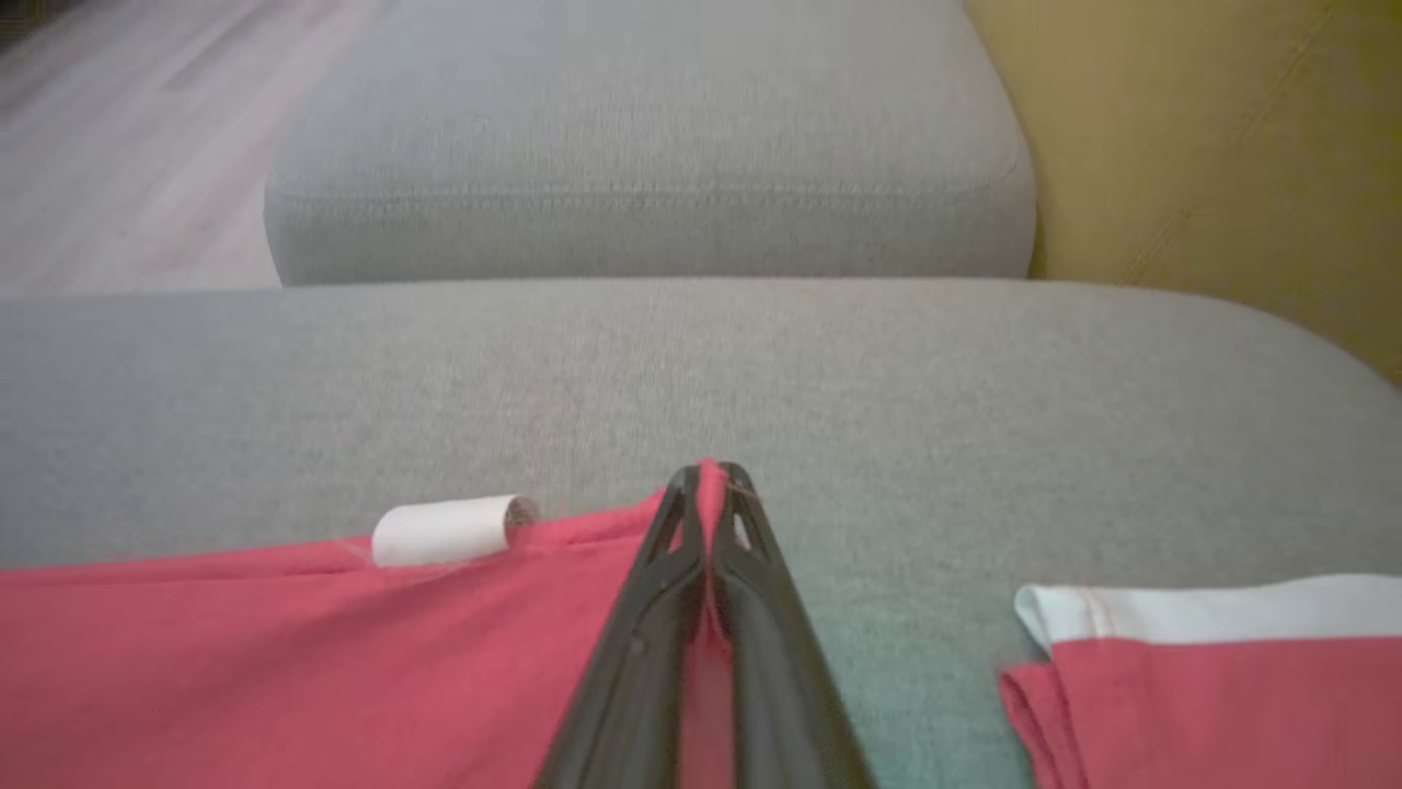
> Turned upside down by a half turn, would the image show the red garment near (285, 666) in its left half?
No
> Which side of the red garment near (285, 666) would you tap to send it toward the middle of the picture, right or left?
Left
